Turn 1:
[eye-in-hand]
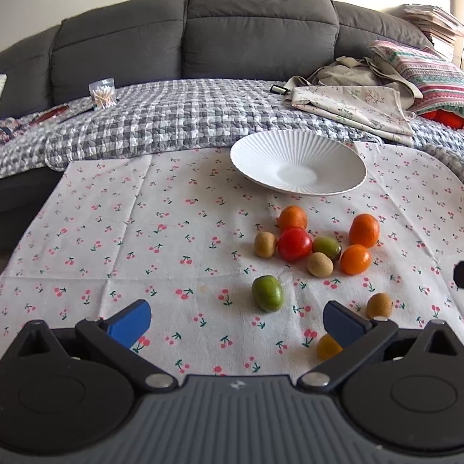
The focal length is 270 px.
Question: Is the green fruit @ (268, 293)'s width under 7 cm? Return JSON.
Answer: {"result": true}

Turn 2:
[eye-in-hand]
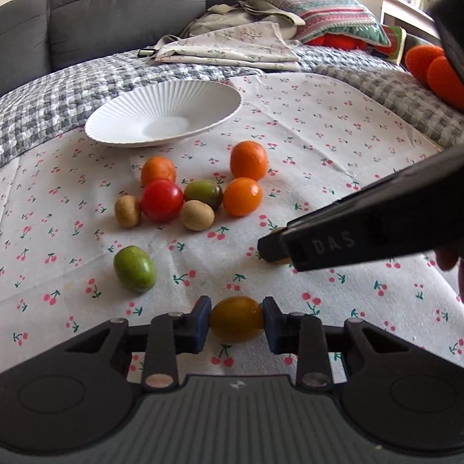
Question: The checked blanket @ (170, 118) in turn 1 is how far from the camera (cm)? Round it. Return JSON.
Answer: {"result_cm": 49}

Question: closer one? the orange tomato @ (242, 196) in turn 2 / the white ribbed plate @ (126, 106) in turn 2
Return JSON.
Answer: {"result": "orange tomato"}

